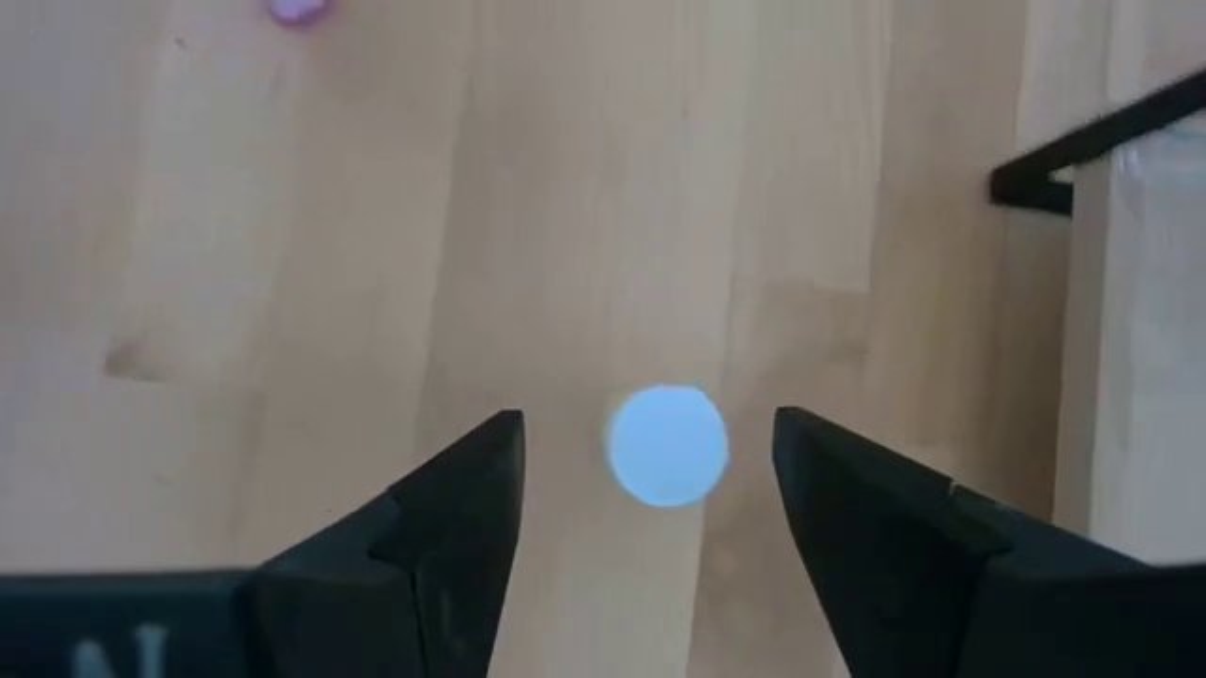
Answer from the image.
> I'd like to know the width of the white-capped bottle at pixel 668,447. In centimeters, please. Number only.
2.7
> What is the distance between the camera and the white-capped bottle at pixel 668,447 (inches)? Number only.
5.3
